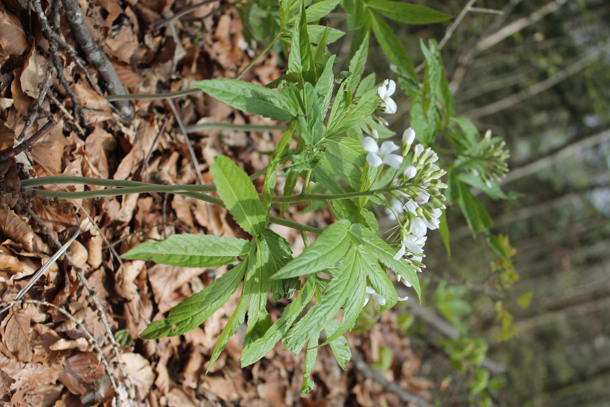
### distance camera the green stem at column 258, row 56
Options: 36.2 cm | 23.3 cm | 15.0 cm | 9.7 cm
23.3 cm

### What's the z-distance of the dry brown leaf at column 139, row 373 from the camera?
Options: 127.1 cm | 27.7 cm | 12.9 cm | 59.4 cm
27.7 cm

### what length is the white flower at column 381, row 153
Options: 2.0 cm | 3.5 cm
2.0 cm

